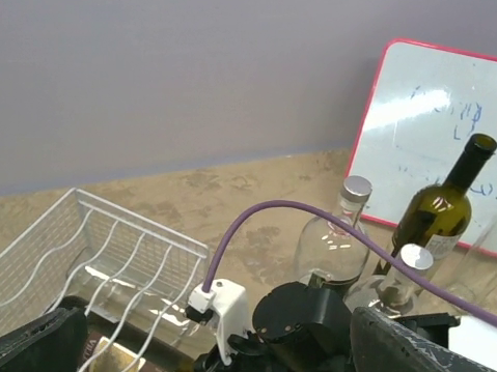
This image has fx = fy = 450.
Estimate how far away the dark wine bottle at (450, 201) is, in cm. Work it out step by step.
Actual size: about 6.2 cm
Endpoints: (427, 186), (470, 214)
Apparent size = sqrt((470 - 427)^2 + (214 - 186)^2) = 51 px
Distance from the camera = focal length * actual size / apparent size = 450 * 6.2 / 51 = 54.7 cm
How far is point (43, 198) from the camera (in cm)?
76.3
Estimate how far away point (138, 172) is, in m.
0.824
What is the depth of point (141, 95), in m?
0.714
